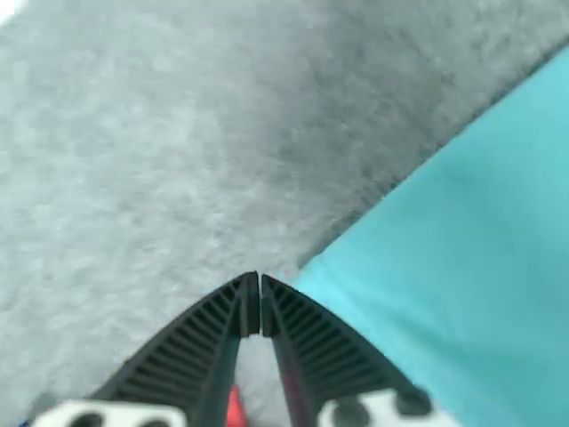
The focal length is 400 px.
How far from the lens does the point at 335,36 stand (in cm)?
17.3

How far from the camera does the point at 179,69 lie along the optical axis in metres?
0.20

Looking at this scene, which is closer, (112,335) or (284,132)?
(284,132)

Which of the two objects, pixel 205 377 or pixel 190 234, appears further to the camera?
pixel 190 234

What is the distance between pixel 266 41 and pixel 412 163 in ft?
0.28

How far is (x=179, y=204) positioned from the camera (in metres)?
0.20

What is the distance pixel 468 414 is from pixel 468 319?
40 mm

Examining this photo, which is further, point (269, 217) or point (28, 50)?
point (28, 50)

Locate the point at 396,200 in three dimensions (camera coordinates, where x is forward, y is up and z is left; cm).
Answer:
(17.1, 0.6, -4.9)

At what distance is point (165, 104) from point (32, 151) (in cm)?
8.9

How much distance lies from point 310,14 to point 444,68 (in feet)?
0.20

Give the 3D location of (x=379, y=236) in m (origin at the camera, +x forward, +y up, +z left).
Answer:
(0.174, -0.009, -0.042)

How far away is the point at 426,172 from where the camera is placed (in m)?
0.17

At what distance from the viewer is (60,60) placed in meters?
0.22

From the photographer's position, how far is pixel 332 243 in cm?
18.1

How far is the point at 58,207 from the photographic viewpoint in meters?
0.23

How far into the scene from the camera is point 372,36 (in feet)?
0.55
